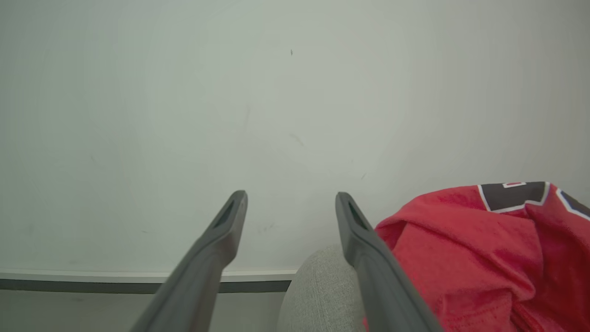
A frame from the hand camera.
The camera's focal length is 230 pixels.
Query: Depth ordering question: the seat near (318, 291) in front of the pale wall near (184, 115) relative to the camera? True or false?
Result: True.
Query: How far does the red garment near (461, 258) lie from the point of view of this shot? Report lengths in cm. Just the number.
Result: 14.9
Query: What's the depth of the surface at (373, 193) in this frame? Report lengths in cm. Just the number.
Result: 53.8
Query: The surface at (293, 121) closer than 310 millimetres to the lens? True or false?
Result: False.
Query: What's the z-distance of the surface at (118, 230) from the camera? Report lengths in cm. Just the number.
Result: 51.0
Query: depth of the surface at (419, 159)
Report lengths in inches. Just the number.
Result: 20.3
